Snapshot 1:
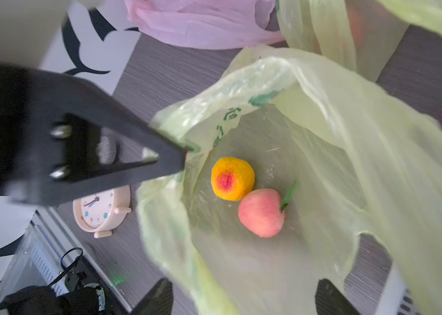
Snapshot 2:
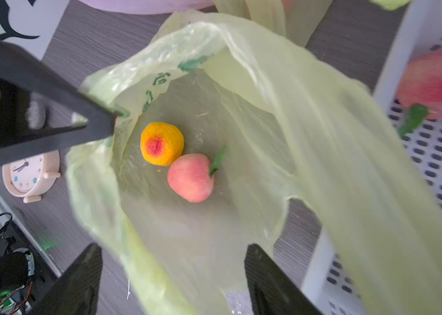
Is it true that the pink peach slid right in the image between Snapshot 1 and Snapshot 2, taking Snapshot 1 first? no
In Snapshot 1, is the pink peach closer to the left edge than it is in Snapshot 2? no
